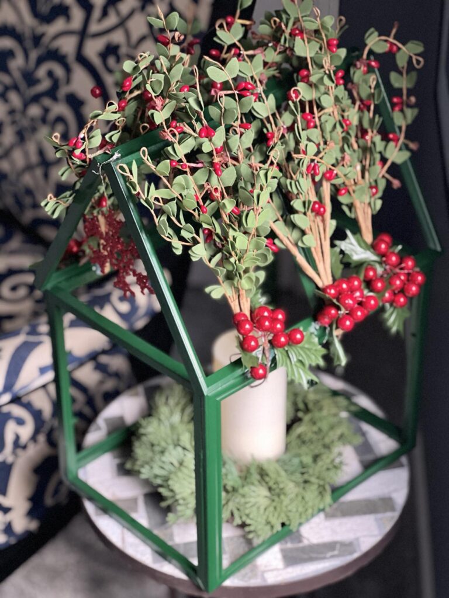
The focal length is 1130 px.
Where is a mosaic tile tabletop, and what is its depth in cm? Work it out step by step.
Position in the image: (285, 556)
Edge pixels: (84, 501), (398, 515)
Size in pixels = √((398 - 84)² + (515 - 501)²) = 314 px
True size ≈ 35.2 cm
Distance = focal length · true size / size in pixels = 1130 · 35.2 / 314 = 126.7 cm
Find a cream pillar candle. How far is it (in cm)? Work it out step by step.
Position in the image: (251, 412)
Edge pixels: (231, 330), (265, 459)
Size in pixels = √((265 - 231)² + (459 - 330)²) = 133 px
True size ≈ 15.0 cm
Distance = focal length · true size / size in pixels = 1130 · 15.0 / 133 = 127.4 cm
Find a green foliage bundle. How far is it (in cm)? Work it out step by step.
Position in the image: (252, 480)
Edge pixels: (128, 461), (340, 463)
Size in pixels = √((340 - 128)² + (463 - 461)²) = 212 px
True size ≈ 23.8 cm
Distance = focal length · true size / size in pixels = 1130 · 23.8 / 212 = 126.9 cm
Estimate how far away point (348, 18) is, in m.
1.376
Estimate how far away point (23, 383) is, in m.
1.447
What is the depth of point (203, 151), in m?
1.050
